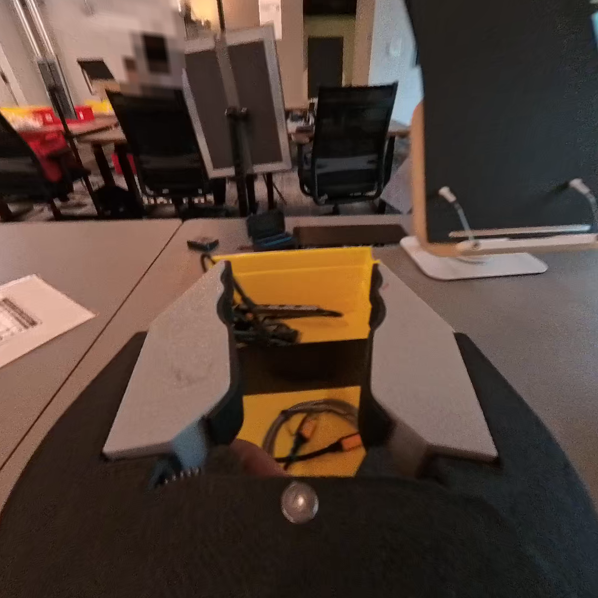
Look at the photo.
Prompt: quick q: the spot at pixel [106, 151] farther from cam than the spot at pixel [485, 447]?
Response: Yes.

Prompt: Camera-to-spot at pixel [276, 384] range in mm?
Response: About 330 millimetres.

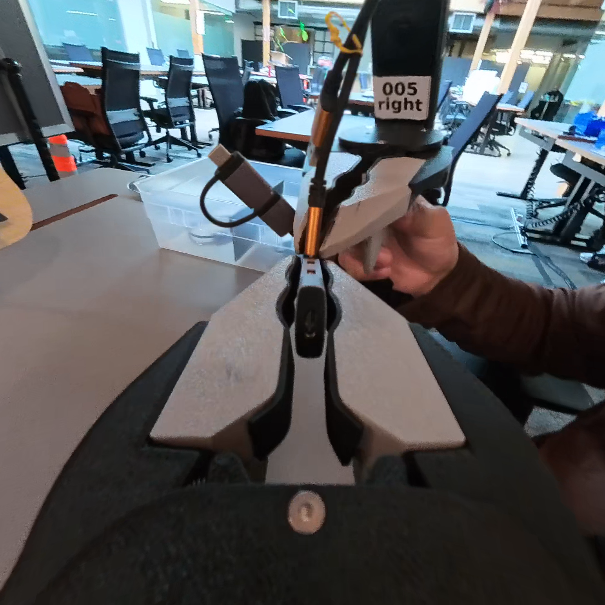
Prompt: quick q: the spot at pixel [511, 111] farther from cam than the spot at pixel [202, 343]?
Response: Yes.

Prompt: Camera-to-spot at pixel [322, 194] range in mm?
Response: About 132 millimetres.

